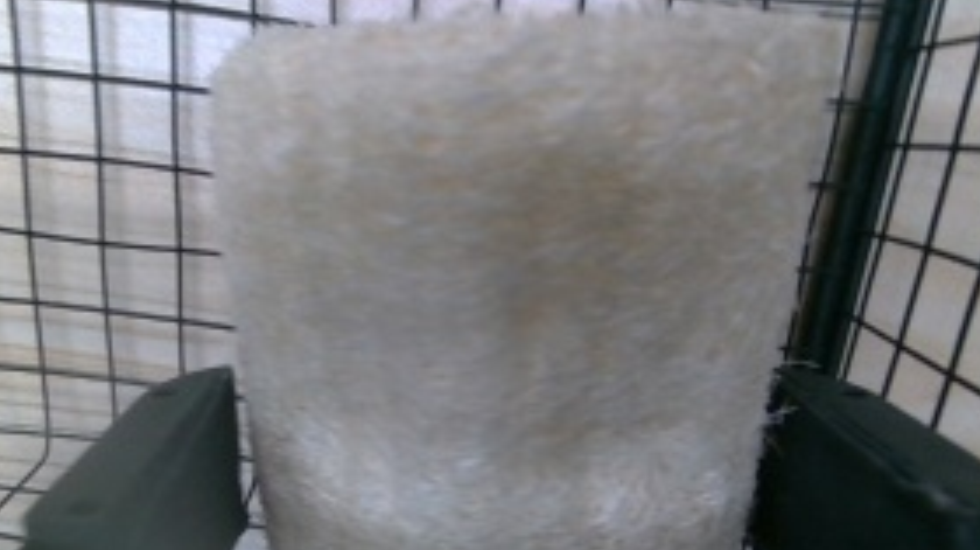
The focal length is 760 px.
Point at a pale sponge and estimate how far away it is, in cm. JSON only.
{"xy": [509, 187], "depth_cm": 4.9}
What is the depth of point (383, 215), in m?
0.052
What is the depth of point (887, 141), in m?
0.116
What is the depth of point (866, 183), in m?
0.119
